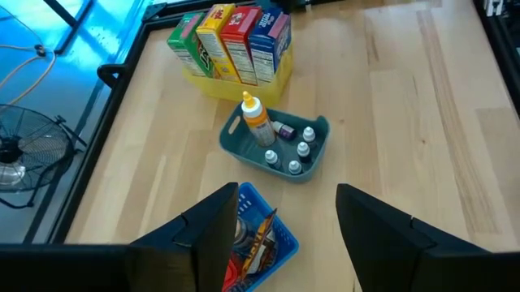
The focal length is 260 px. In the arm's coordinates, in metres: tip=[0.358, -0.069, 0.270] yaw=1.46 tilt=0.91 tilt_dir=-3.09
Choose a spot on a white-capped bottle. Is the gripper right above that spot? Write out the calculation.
White-capped bottle: pixel (273, 161)
Going straight down, the gripper lands at: (316, 270)
Gap right in the image: about -0.047 m
Gap up in the image: about 0.149 m
Image right, in the arm's axes = (cos(yaw), sin(yaw)) = (cos(1.46), sin(1.46)) = (0.111, 0.994)
Image up, in the arm's axes = (-sin(yaw), cos(yaw)) = (-0.994, 0.111)
Move = gap right * image right + gap up * image up = -0.047 * (0.111, 0.994) + 0.149 * (-0.994, 0.111) = (-0.153, -0.030) m
Goal = tip + move = (0.358, -0.069) + (-0.153, -0.030) = (0.205, -0.099) m
Distance to move = sqrt((-0.153)^2 + (-0.030)^2) = 0.156 m
Lined up (within 0.02 m)? 0.156 >= 0.02, so no
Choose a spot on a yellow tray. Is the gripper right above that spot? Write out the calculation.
Yellow tray: pixel (217, 88)
Going straight down, the gripper lands at: (316, 270)
Gap right in the image: about -0.147 m
Gap up in the image: about 0.311 m
Image right, in the arm's axes = (cos(yaw), sin(yaw)) = (cos(1.46), sin(1.46)) = (0.111, 0.994)
Image up, in the arm's axes = (-sin(yaw), cos(yaw)) = (-0.994, 0.111)
Move = gap right * image right + gap up * image up = -0.147 * (0.111, 0.994) + 0.311 * (-0.994, 0.111) = (-0.325, -0.112) m
Goal = tip + move = (0.358, -0.069) + (-0.325, -0.112) = (0.033, -0.181) m
Distance to move = sqrt((-0.325)^2 + (-0.112)^2) = 0.344 m
Lined up (within 0.02 m)? 0.344 >= 0.02, so no
